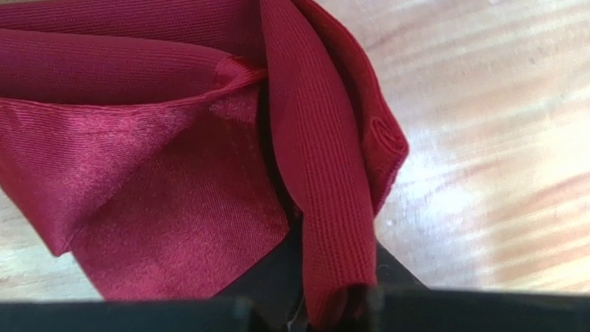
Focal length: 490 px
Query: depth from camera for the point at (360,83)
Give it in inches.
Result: 4.5 inches
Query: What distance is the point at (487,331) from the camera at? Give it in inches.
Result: 1.3 inches
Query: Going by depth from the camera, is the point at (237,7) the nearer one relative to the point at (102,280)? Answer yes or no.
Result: yes
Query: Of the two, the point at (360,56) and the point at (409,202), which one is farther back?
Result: the point at (409,202)
